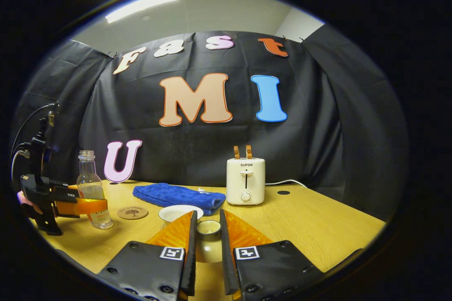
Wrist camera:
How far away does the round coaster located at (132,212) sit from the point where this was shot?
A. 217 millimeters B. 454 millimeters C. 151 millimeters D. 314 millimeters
D
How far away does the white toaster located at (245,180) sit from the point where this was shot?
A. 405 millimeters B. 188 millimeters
A
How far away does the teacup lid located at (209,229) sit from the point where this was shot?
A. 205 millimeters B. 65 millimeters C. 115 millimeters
C
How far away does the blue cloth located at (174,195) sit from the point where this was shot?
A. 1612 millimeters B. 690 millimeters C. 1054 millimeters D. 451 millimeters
D
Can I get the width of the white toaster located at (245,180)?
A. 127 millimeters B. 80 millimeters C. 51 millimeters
A
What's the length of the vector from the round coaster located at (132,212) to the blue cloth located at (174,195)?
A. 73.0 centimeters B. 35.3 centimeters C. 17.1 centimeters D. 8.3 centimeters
C
